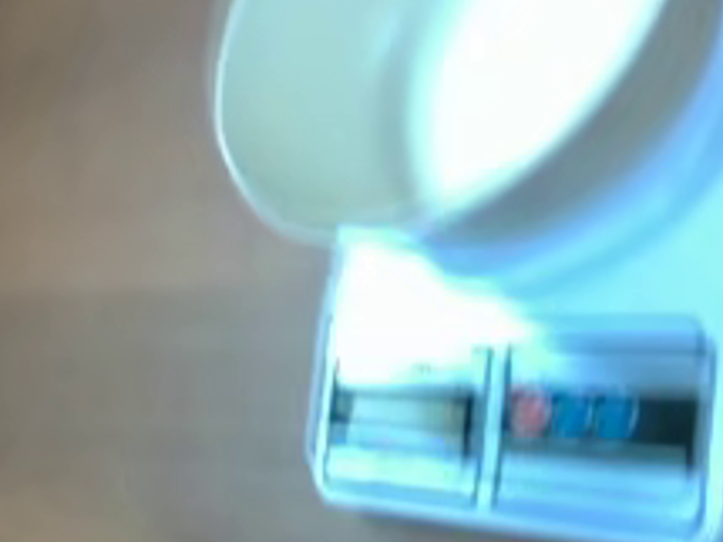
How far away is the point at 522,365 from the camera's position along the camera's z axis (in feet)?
1.242

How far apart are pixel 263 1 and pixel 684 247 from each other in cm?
16.8

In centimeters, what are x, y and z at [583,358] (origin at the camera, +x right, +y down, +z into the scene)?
(6.7, 2.8, 36.6)

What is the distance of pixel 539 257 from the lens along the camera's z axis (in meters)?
0.375

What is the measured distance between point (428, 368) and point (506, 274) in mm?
44

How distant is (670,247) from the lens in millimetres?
358

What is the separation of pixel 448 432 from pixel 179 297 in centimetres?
19.2

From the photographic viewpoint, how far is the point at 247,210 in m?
0.521

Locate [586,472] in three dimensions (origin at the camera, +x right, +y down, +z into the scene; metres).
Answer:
(0.067, 0.063, 0.357)

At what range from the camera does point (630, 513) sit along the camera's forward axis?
0.345 meters

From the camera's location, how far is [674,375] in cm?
34.7

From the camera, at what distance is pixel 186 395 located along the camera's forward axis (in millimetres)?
509

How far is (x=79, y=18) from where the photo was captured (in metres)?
0.679

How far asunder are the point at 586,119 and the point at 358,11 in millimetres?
148

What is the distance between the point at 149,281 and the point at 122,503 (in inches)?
4.51

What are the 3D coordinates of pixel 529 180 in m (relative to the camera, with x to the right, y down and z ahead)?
(0.042, -0.024, 0.312)

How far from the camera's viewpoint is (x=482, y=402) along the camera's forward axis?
386 mm
